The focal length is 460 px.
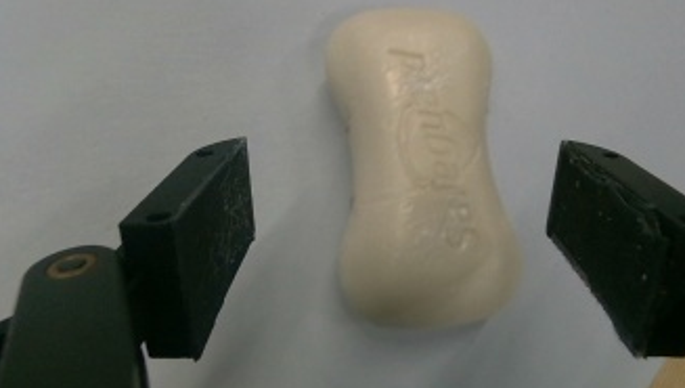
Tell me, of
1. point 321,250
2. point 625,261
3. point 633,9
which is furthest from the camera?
point 633,9

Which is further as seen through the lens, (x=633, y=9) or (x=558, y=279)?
(x=633, y=9)

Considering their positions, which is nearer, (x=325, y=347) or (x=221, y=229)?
(x=221, y=229)

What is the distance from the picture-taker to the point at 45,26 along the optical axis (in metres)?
0.148

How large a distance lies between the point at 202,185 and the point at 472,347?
4.00 inches

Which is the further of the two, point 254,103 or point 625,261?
point 254,103

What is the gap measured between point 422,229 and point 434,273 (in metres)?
0.012

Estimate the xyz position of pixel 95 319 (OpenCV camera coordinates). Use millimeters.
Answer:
(-33, 17, 63)

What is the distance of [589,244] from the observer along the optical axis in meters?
0.090

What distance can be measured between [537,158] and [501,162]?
14mm

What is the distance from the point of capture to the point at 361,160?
127 millimetres

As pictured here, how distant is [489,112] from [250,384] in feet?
0.385

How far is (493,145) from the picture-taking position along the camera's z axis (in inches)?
6.13

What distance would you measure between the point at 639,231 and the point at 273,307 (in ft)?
0.329

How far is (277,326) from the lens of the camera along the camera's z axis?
0.138m

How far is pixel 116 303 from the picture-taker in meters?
0.066

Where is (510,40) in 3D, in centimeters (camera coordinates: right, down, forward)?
(6.2, -5.7, 16.3)

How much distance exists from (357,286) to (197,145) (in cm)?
6.7

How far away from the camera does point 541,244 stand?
151 mm

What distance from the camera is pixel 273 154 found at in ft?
0.484

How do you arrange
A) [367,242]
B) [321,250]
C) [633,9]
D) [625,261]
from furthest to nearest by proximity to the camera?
[633,9] > [321,250] > [367,242] > [625,261]

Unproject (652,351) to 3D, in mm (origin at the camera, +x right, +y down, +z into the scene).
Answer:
(53, 27, 75)

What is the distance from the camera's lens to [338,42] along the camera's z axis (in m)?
0.133
